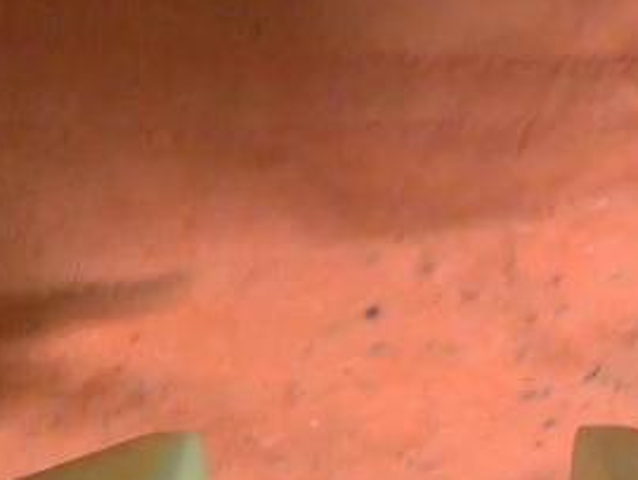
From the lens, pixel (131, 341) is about 0.11 metres away.
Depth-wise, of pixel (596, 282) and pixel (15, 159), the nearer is pixel (15, 159).
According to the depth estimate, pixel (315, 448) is 0.15 metres from the camera.
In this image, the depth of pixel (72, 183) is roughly 0.09 metres.
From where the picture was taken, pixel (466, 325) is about 0.15 metres away.
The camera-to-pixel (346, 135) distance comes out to 0.10 metres.
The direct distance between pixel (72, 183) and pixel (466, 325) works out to 0.08 metres.
